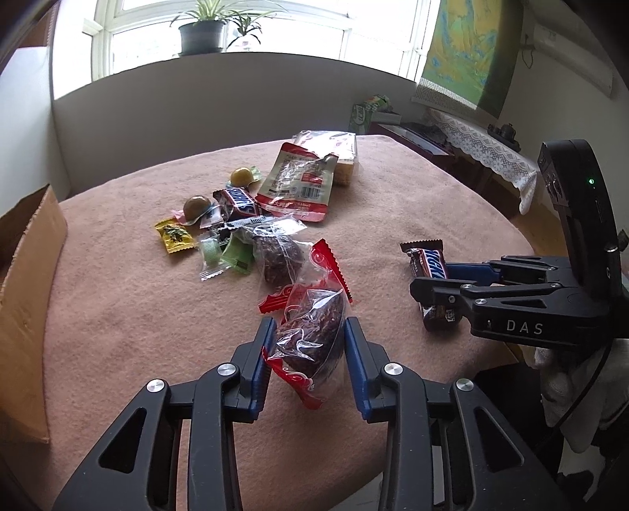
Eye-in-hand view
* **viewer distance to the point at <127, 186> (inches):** 10
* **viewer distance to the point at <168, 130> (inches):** 23
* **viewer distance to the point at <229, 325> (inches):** 6
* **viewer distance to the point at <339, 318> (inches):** 4
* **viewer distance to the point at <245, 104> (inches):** 26
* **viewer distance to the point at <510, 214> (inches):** 43
